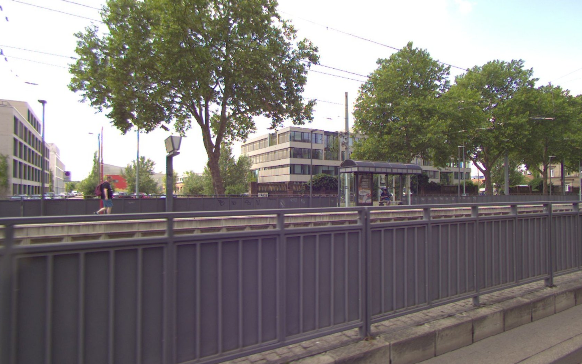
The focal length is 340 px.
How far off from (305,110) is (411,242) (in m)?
26.8

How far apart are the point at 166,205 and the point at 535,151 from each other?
5769 centimetres

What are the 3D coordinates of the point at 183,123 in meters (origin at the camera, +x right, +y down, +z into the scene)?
(-10.46, -5.51, 33.14)

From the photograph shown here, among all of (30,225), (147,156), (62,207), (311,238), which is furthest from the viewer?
(147,156)

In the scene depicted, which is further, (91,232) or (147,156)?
(147,156)

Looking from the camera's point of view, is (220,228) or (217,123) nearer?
(220,228)

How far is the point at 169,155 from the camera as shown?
16011 mm

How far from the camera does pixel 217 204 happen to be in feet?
57.1

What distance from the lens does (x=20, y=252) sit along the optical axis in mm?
9318

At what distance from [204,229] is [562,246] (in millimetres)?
10816

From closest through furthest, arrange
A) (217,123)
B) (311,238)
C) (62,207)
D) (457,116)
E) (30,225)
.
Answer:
(311,238) → (30,225) → (62,207) → (217,123) → (457,116)

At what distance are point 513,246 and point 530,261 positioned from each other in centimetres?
28

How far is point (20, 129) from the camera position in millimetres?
60680

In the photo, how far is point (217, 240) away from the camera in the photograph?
1200 centimetres

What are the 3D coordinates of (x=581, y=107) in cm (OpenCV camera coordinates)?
(4346, -1075, 5046)

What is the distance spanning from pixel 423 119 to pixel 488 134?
11.1 metres

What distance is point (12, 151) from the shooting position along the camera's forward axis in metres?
56.3

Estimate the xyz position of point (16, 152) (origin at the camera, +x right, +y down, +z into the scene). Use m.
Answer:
(-45.61, -4.66, 56.67)

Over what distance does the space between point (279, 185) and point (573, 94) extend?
121 ft

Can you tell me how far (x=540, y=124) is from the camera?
1973 inches

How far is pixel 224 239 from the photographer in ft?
39.8

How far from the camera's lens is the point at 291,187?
40750 mm

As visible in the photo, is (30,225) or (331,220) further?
(331,220)
